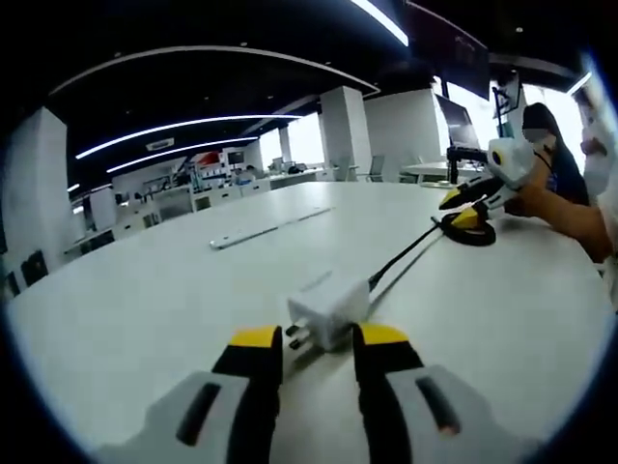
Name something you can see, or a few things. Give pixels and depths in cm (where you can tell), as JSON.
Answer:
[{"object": "round white table", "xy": [144, 309]}, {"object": "black Type-C cable", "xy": [407, 248]}, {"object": "small white cube-shaped charger adapter", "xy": [328, 307], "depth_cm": 10.3}]

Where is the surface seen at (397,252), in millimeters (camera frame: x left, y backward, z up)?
(-100, -232, -25)

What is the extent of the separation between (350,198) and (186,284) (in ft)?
1.55

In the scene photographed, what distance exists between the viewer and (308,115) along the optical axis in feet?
17.37

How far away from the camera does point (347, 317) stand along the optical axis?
0.367ft

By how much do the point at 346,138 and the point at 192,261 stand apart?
4.20 m

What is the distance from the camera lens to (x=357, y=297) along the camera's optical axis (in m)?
0.12

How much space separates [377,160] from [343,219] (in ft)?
10.24

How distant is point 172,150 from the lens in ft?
15.71

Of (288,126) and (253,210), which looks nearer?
(253,210)

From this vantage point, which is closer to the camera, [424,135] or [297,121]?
[424,135]

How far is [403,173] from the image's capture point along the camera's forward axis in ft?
7.26

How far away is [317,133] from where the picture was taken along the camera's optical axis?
17.258 feet

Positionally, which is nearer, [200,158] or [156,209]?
[156,209]

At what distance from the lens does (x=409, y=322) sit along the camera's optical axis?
127mm

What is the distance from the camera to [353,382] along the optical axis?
0.298 feet

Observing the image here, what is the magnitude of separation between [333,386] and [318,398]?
0.039 feet

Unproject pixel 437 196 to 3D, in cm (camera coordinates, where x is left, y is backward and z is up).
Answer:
(-34.5, -49.0, 9.8)
